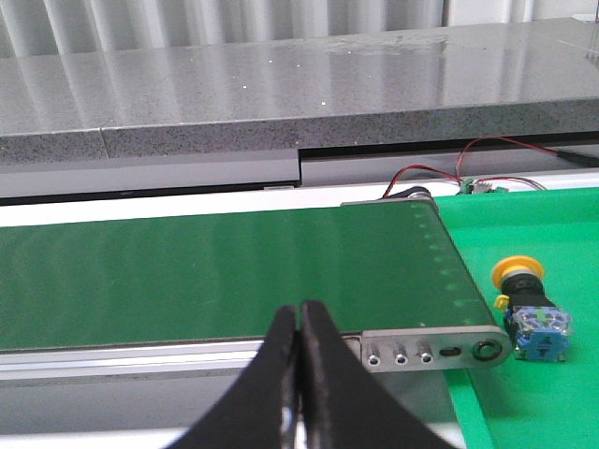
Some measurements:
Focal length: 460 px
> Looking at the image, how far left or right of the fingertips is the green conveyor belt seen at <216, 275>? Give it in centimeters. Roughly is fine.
6 centimeters left.
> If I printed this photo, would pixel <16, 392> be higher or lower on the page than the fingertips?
Lower.
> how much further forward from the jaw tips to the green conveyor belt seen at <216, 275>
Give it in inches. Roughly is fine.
7 inches.
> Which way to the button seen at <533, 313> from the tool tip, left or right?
Right.
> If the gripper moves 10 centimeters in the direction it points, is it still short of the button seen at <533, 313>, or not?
Yes.
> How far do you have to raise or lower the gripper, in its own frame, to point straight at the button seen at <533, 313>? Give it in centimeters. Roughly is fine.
10 centimeters down.
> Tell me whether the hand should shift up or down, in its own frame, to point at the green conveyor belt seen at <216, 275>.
Down.
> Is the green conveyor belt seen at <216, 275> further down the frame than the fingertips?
No.
